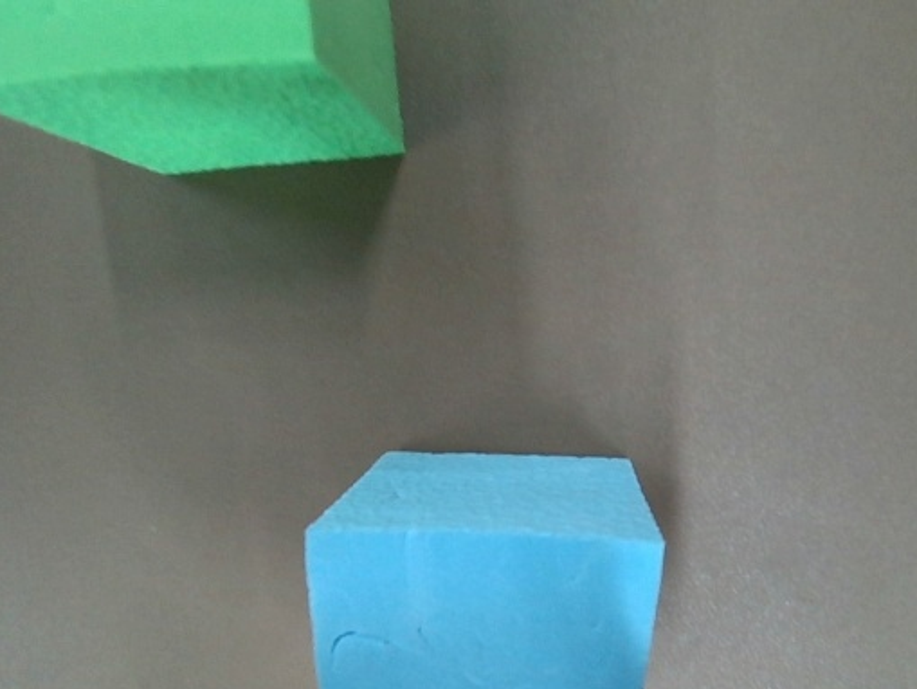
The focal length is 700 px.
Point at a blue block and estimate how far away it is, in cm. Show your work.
Location: (483, 585)
Opposite edges: (316, 652), (645, 662)
Span in the image = sqrt((645 - 316)^2 + (662 - 652)^2) = 329 px
Physical span: about 5.3 cm
Distance from the camera = focal length * physical span / span in the image = 700 * 5.3 / 329 = 11.3 cm
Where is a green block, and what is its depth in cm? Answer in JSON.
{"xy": [170, 85], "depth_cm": 11.0}
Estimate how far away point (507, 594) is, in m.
0.109
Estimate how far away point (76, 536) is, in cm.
17.8
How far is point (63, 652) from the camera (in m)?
0.183
